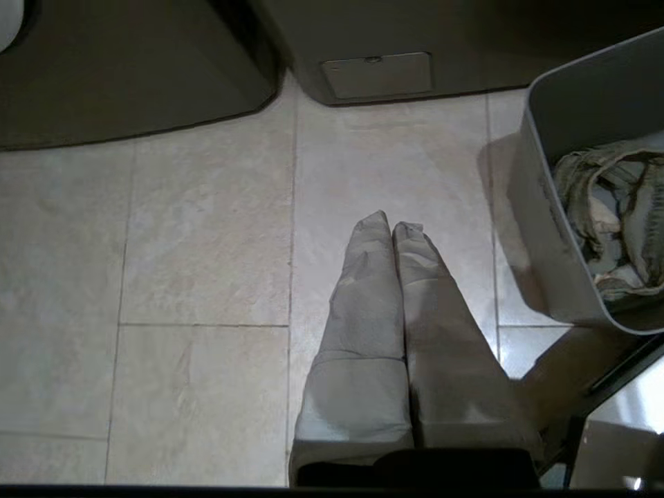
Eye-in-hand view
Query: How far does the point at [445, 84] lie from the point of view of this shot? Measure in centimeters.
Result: 74 centimeters
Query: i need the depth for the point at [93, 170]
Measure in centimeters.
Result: 96 centimeters
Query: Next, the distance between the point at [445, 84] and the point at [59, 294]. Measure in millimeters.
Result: 858 millimeters
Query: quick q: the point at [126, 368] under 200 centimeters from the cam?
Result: yep
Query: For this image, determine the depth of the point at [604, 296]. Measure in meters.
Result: 0.58 meters
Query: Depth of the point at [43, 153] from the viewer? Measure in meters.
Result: 1.01 meters
